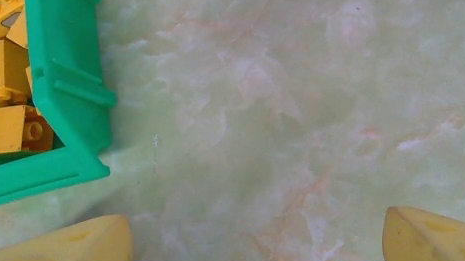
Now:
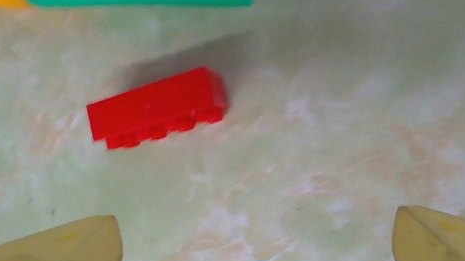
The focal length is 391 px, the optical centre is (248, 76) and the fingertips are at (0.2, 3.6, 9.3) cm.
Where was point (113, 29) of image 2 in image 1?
[25, 211]
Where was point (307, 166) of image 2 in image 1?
out of view
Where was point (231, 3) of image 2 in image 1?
[95, 178]
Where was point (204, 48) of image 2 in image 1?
[93, 208]
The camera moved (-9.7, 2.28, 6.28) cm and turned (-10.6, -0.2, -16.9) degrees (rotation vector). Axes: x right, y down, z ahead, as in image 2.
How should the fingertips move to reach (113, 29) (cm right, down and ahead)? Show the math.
Same point in image 1: (25, 211)
Lens distortion: small
Corrected for the turn = (25, 211) rotated by (10.6, 0.2, 16.9) degrees = (15, 68)
Shift in x = 15 - 113 = -98 px
Pixels from centre = 15 - 248 = -233 px
Depth = (focal length * move right - pixels from centre * move ahead) / shift = (391 * (-9.7) - (-233) * 6.28) / (-98) = (-3792.7 - (-1463.24)) / (-98) = -2329.46 / (-98) = 23.8 cm
Right of the camera = (x - centre x) * depth / focal length = (113 - 248) * 23.8 / 391 = -8.2 cm
Down from the camera = (y - centre y) * depth / focal length = (29 - 76) * 23.8 / 391 = -2.9 cm
Offset = (right, down, depth) - fingertips = (-8.2, -2.9, 23.8) - (0.2, 3.6, 9.3) = (-8.4, -6.5, 14.5) cm
Between the fingers? no
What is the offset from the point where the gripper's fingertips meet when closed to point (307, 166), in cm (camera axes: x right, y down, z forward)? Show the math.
Same point in image 1: out of view, so can't triangulate
Estimated depth ≈ 19.8 cm
Right of the camera = (x - centre x) * depth / focal length = (307 - 248) * 19.8 / 391 = 3.0 cm
Down from the camera = (y - centre y) * depth / focal length = (166 - 76) * 19.8 / 391 = 4.6 cm
Offset = (right, down, depth) - fingertips = (3.0, 4.6, 19.8) - (0.2, 3.6, 9.3) = (2.8, 1.0, 10.5) cm
Between the fingers? no
